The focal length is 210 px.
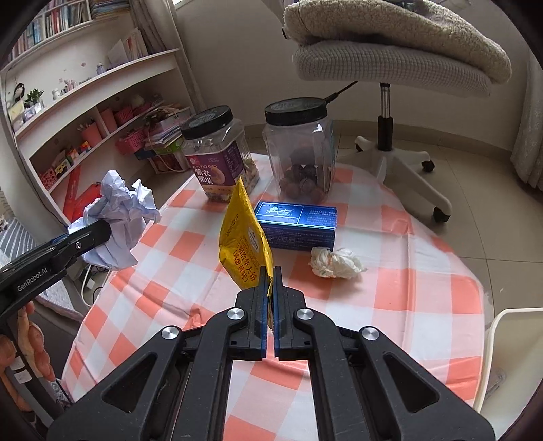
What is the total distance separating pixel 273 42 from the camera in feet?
2.572

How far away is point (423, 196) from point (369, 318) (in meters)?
0.536

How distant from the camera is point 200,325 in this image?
234mm

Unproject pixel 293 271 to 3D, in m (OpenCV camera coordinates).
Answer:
(0.028, 0.065, 0.265)

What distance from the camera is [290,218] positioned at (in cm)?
25.1

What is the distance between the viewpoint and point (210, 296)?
0.861ft

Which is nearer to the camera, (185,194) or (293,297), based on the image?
(293,297)

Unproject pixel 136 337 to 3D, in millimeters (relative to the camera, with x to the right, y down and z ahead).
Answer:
(-203, 174, 231)

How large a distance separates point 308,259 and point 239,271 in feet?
0.427

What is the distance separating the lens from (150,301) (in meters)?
0.274

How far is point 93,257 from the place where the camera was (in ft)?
0.412

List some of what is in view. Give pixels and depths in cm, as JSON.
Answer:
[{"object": "flat blue box", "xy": [298, 221], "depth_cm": 24.5}, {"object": "bench", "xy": [390, 282], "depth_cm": 21.8}, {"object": "white office chair", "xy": [390, 68], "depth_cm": 22.6}, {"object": "yellow snack wrapper", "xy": [242, 237], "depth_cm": 17.0}, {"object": "unlabelled jar", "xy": [300, 149], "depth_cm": 27.9}, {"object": "crumpled white tissue", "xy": [334, 262], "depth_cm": 22.3}]

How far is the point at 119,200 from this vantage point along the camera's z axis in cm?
12.5

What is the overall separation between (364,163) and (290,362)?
635mm

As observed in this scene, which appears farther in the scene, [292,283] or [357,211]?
[357,211]

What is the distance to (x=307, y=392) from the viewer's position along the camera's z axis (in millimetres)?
157

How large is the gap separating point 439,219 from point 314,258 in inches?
22.60

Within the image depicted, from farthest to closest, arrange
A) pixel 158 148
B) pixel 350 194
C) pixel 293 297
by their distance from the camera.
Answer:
pixel 158 148 > pixel 350 194 > pixel 293 297
